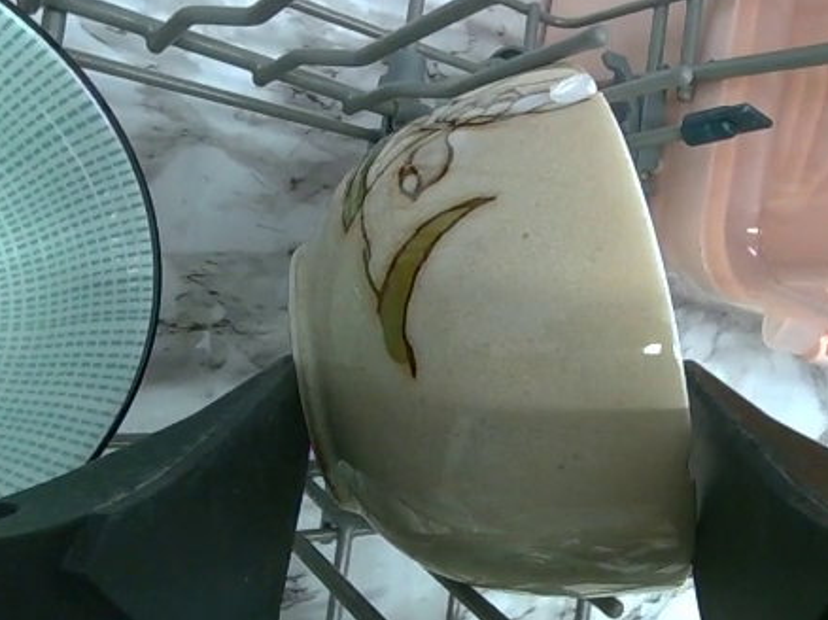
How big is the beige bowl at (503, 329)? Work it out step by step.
Physical size ≈ 8.6 cm
Edge pixels: (440, 107), (532, 590)
Apparent size = sqrt((532 - 440)^2 + (590 - 107)^2) = 492 px
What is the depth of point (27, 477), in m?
0.128
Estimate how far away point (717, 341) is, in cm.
40.3
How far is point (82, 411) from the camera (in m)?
0.136
